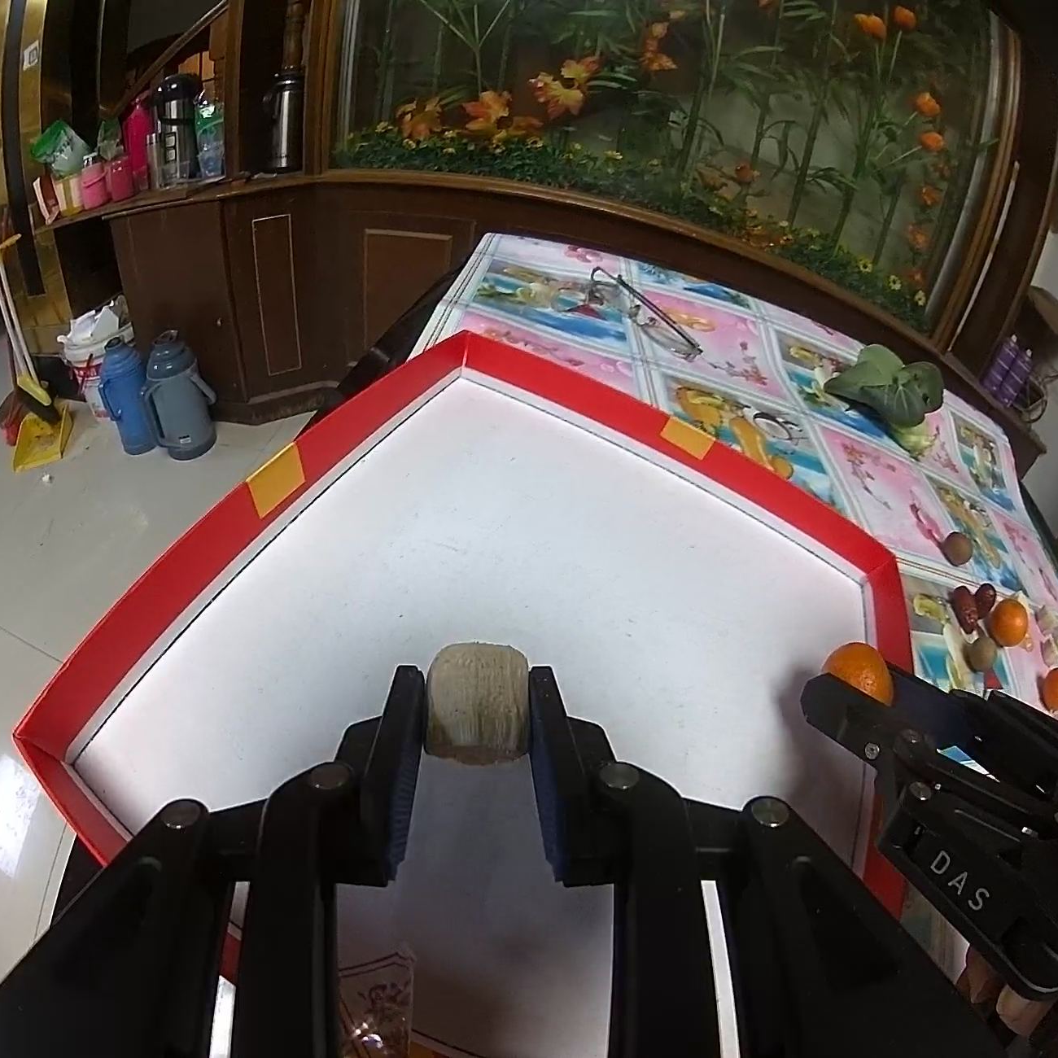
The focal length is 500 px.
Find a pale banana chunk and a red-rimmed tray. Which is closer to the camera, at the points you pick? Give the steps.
Pale banana chunk: pixel (478, 713), depth ≈ 10.1 cm
Red-rimmed tray: pixel (350, 424), depth ≈ 18.3 cm
Compare the depths: 10.1 < 18.3
Closer to the camera: pale banana chunk
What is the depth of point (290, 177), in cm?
90.1
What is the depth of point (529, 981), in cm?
9.2
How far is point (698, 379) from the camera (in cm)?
31.8
